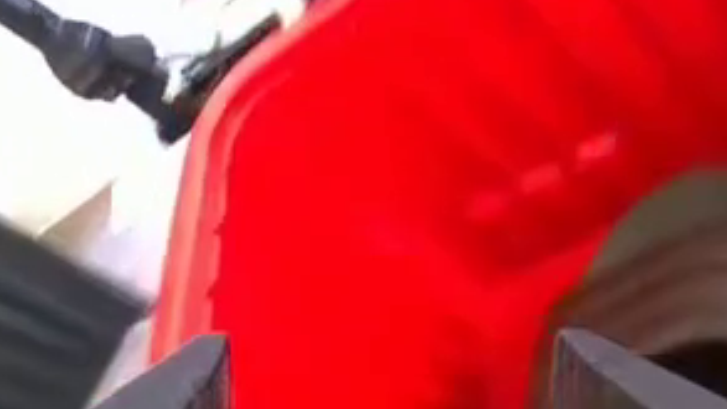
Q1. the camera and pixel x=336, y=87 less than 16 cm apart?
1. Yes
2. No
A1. 2.

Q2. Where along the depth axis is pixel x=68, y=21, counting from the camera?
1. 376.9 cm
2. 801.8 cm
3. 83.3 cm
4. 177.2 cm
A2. 3.

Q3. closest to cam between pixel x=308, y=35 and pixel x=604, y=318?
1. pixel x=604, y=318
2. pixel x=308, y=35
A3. 1.

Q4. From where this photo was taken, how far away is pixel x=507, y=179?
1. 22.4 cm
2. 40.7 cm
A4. 2.

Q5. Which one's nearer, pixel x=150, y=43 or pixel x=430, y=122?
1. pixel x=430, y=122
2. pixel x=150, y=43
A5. 1.

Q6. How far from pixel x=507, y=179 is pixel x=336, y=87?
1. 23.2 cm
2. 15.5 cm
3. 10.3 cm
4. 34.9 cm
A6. 3.

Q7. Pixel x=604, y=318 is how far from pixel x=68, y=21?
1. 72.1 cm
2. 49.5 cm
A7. 1.

